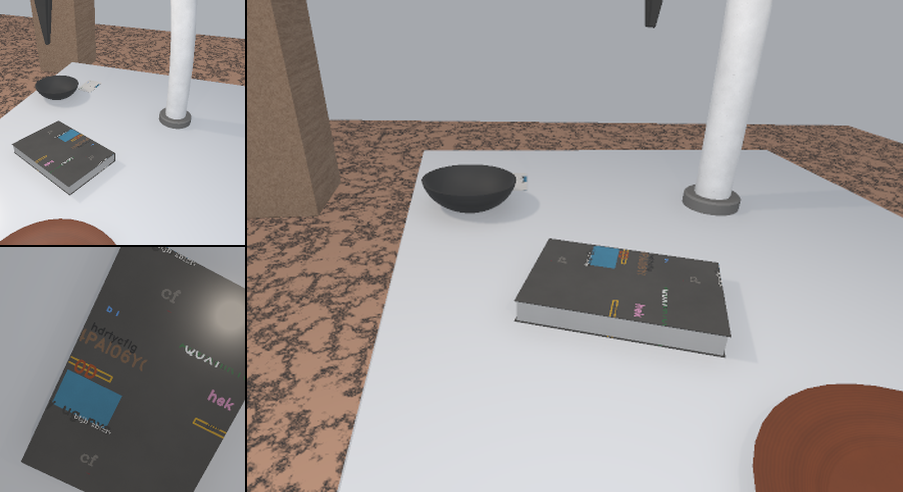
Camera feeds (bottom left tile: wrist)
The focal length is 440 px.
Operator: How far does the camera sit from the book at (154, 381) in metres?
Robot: 0.344
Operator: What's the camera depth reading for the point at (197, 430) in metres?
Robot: 0.347
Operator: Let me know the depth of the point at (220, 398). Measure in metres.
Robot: 0.343
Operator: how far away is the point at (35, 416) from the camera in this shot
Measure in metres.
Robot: 0.379
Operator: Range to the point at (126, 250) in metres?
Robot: 0.332
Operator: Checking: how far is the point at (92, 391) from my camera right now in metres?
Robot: 0.348
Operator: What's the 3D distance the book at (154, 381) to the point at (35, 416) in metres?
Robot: 0.109
